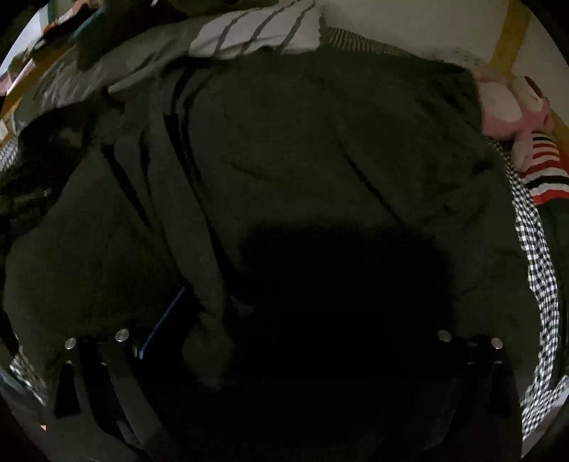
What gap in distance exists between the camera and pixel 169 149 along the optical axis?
12.2cm

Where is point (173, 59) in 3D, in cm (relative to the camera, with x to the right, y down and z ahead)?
(-16.3, -25.3, 21.7)

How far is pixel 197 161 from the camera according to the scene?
12.4cm

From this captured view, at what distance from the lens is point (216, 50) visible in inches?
8.61

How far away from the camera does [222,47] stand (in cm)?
21.9

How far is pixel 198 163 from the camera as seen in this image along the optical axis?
0.124 meters

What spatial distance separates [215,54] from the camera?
22.0cm

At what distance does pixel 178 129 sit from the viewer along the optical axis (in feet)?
0.425

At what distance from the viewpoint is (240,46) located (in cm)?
22.1

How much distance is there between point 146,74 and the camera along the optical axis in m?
0.214
